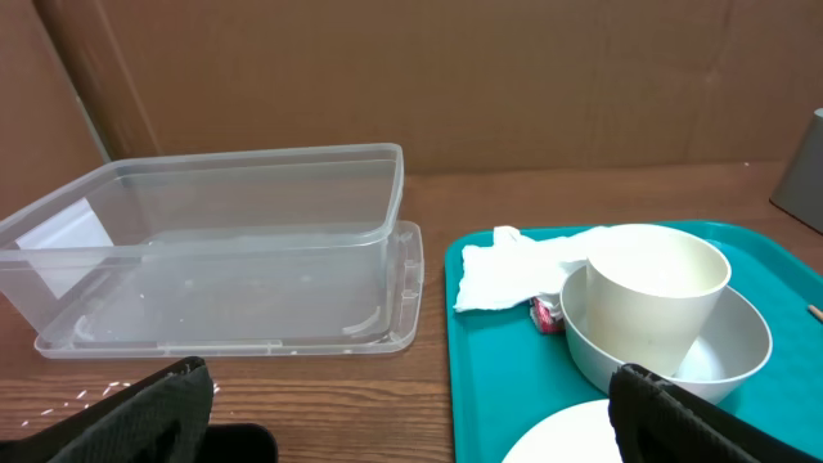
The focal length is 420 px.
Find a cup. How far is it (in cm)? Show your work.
Position in the image: (659, 274)
Edges: (610, 352), (677, 231)
Size in the image = sqrt((677 - 610)^2 + (352 - 231)^2) = 138 px
True size: about 8.8 cm
Depth = focal length * true size / size in the image = 420 * 8.8 / 138 = 26.8 cm
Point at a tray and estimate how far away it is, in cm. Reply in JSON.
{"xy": [518, 381], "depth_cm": 28.8}
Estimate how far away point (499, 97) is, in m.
0.560
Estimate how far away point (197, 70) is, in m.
0.579
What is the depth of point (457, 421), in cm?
25.1
